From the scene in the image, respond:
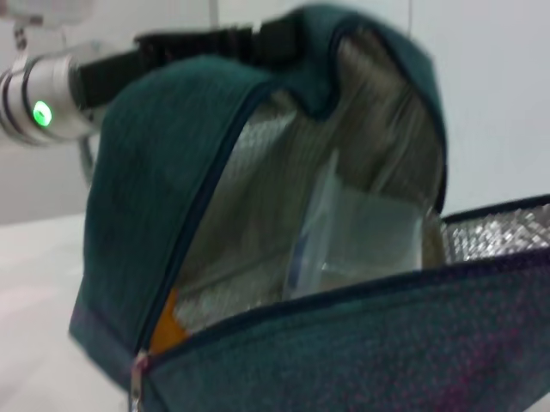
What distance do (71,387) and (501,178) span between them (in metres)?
0.439

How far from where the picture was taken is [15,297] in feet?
1.596

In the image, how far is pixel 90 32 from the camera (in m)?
1.147

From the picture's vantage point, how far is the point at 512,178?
0.526 meters

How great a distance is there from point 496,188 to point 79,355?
1.405 feet

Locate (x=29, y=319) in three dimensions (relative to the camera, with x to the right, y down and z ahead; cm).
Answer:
(-21.7, 9.7, 45.3)

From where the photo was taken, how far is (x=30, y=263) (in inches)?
21.51

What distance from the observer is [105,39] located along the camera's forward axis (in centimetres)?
116.2

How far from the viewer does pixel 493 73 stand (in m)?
0.518

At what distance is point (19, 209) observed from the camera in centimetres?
125.0

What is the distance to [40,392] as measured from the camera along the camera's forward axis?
1.203 feet

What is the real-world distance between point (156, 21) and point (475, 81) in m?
0.848

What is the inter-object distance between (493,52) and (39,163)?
1.053 meters

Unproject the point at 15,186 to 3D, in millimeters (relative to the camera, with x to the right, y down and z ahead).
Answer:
(-623, -50, 1230)

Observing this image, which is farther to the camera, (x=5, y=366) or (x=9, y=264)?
(x=9, y=264)

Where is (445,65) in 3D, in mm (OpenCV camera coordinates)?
(180, -156, 573)

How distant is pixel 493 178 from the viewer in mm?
547

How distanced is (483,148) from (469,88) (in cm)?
6.4

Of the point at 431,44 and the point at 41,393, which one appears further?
the point at 431,44
